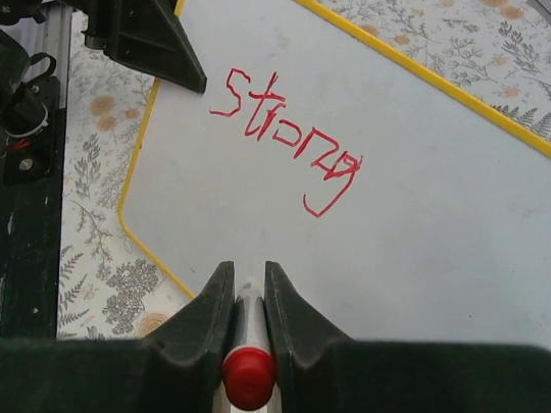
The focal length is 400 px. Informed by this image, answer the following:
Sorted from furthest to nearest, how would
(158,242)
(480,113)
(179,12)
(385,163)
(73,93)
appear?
1. (73,93)
2. (158,242)
3. (179,12)
4. (385,163)
5. (480,113)

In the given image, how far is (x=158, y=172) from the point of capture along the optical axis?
1.177ft

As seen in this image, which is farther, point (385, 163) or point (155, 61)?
point (155, 61)

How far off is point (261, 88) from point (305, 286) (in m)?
0.150

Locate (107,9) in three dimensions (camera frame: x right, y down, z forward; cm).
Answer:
(-13.3, -15.6, 31.5)

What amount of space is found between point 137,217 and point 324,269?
199 millimetres

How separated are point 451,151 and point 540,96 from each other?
0.382 metres

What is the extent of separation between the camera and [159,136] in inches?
13.71

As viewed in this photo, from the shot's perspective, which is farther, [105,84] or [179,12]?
[105,84]

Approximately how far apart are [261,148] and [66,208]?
0.324m

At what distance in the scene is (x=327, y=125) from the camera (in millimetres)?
271

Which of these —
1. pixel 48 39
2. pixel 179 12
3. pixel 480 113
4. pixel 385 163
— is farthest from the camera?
pixel 48 39

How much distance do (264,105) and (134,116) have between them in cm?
34.1

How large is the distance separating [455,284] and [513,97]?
1.251 feet

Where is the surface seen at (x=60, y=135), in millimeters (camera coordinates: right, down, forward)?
(-310, -103, 564)

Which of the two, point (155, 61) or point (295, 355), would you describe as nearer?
point (295, 355)

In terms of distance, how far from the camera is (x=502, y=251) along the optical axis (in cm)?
23.3

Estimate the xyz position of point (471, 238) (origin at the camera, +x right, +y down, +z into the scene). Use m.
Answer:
(0.115, 0.019, 0.240)

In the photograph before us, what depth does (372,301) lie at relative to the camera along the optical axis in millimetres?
280

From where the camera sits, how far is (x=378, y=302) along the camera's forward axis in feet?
0.911

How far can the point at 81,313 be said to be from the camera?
0.423 m

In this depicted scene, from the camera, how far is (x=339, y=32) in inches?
9.95

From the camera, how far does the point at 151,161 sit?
0.360 meters
